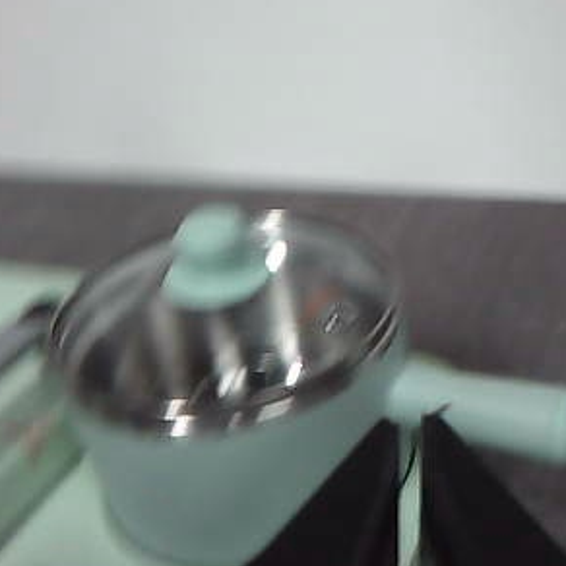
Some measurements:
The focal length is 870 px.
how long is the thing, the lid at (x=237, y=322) 14.4 centimeters
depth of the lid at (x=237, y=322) 40.8 centimeters
